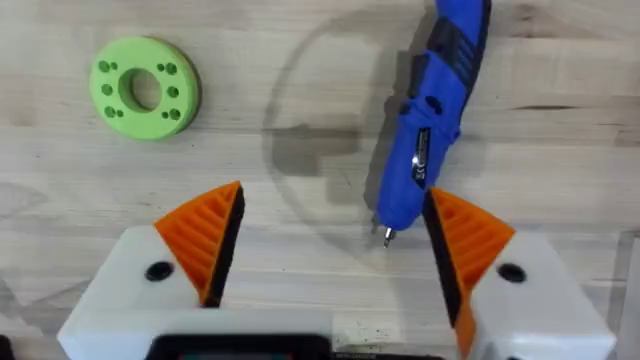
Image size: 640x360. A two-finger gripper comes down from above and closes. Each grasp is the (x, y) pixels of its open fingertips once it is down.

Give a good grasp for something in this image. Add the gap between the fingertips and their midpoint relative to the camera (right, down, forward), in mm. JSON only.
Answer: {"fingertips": [[134, 25], [149, 84]], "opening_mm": 50, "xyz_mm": [-160, -104, 320]}

